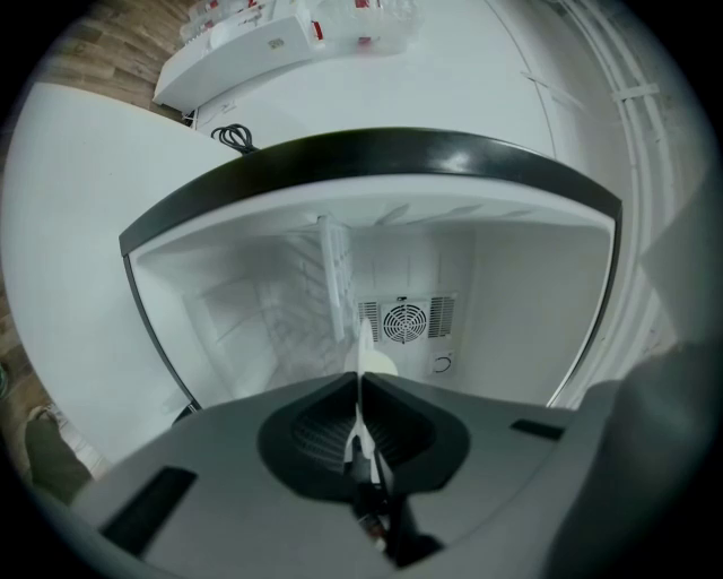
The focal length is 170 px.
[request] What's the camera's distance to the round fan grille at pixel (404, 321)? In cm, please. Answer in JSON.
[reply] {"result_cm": 29.6}
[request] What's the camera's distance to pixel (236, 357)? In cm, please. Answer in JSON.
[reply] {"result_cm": 19.4}
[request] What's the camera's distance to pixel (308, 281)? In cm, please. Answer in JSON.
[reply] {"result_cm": 28.9}
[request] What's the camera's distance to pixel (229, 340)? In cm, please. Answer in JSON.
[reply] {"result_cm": 18.7}
